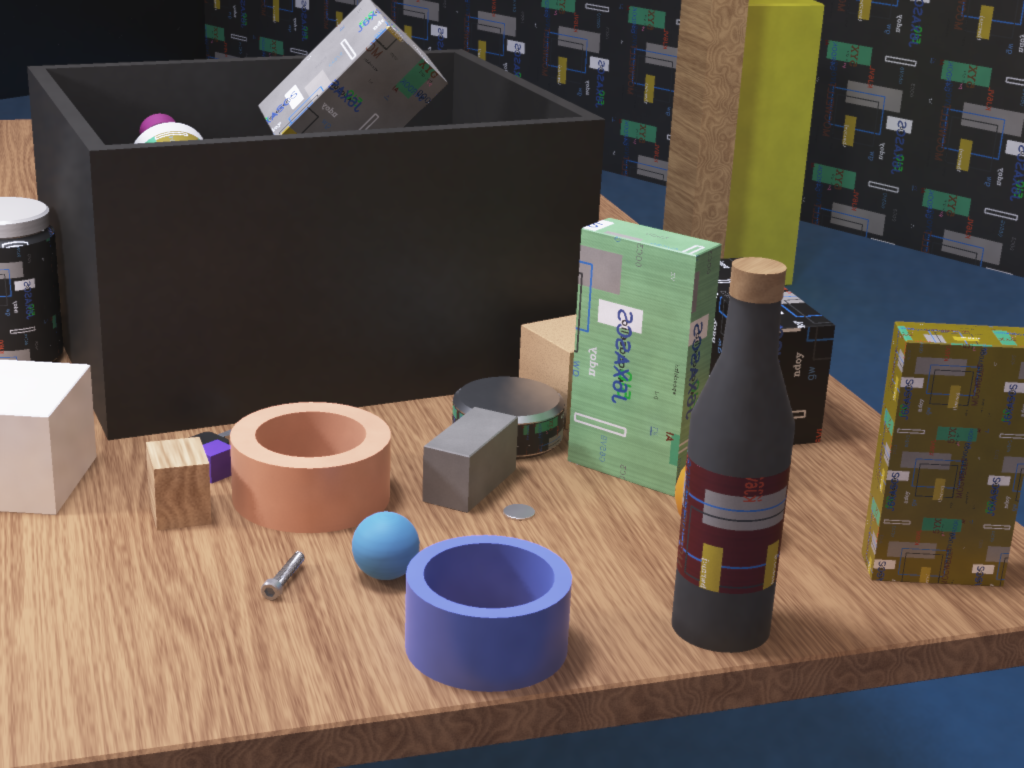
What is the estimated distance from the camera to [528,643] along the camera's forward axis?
86.7 centimetres

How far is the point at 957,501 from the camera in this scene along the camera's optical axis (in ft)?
3.23

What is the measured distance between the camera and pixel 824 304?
11.012 feet

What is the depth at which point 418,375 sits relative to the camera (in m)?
1.24

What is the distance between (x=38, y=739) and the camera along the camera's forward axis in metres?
0.81

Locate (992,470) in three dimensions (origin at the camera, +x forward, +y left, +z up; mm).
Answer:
(975, -302, -54)

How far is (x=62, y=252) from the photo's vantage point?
4.136 feet

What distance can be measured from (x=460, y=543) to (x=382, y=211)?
0.34m

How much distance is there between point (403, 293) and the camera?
121.1cm

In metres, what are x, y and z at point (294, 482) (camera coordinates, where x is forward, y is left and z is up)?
(1.021, 0.143, -0.065)

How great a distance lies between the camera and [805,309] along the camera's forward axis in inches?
47.10

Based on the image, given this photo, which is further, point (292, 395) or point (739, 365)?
point (292, 395)

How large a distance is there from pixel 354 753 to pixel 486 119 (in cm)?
71.9

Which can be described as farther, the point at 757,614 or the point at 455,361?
the point at 455,361

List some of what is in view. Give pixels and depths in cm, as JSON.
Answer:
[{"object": "block", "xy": [469, 459], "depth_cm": 105.5}, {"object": "can", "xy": [519, 402], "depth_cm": 116.5}]

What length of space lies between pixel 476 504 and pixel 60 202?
43.4cm

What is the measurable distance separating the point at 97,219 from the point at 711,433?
480mm

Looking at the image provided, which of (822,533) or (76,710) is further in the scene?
(822,533)
